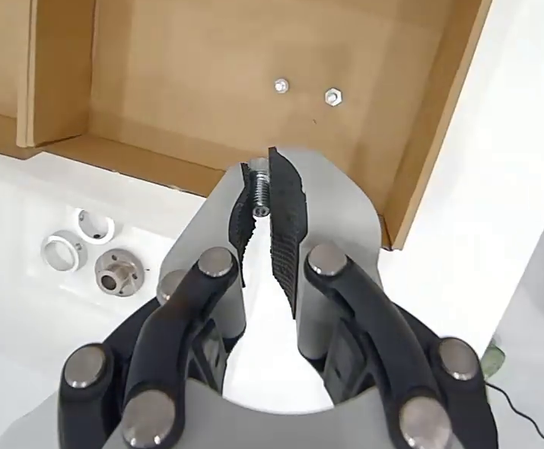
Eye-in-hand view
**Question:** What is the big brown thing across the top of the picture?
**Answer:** It's an open cardboard box with a divider.

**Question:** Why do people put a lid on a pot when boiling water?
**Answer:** A lid traps heat and steam, so the water boils faster.

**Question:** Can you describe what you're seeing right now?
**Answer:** I see my gripper working over a white surface, with a cardboard box ahead and some small metal hardware around.

**Question:** At what distance from the camera does point (5, 211) appear? Use centimeters.
**Answer:** 40.9 centimeters

**Question:** Let me know the depth of point (365, 320). Use centimeters.
**Answer:** 7.7 centimeters

**Question:** I need to know if the metal flanged bushing at pixel (116, 271) is closer than 20 centimeters to the camera.
**Answer:** No

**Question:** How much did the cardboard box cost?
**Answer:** I can't tell its price from here.

